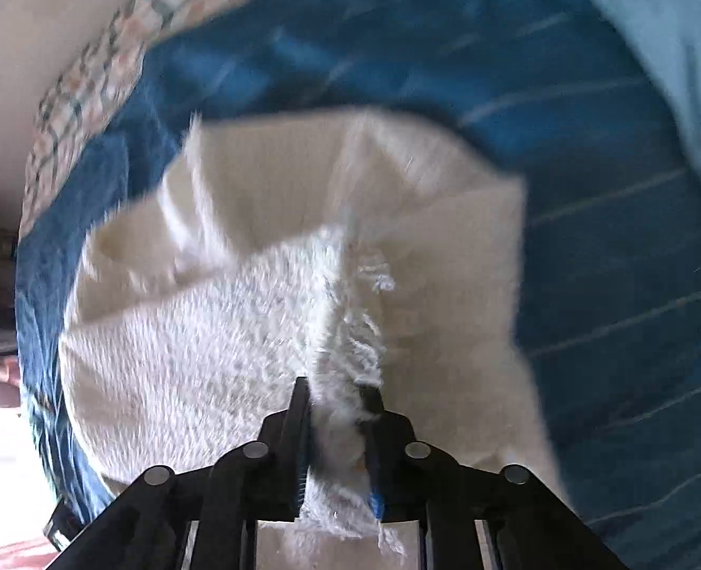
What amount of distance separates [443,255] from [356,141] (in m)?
0.061

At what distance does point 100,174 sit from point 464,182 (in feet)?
0.902

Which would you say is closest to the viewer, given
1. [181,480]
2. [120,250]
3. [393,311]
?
[181,480]

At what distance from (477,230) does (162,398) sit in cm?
15.6

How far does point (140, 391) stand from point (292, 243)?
0.111 meters

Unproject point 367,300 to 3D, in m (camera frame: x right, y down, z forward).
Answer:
(0.005, 0.005, 0.106)

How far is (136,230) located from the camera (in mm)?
161

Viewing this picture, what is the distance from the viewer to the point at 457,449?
0.319 feet

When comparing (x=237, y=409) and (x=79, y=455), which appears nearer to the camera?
(x=237, y=409)

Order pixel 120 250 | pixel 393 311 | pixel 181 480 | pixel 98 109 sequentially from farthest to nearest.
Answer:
pixel 98 109 → pixel 120 250 → pixel 393 311 → pixel 181 480

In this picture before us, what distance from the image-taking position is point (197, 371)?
12.6cm

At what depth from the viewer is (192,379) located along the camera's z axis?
126mm

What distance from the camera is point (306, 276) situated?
11.5 cm

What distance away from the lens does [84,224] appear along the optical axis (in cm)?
20.8

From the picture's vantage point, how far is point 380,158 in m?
0.125

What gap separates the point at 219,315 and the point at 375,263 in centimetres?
6.7

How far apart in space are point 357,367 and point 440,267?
45 millimetres

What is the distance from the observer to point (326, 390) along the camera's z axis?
0.321 feet

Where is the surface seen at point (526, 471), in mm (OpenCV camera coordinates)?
(46, 46, 64)

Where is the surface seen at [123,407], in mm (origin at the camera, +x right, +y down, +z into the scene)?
(-123, 66, 137)

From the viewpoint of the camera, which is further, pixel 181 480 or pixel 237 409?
pixel 237 409

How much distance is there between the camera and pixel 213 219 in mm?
135

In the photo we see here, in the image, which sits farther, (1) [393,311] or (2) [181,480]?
(1) [393,311]
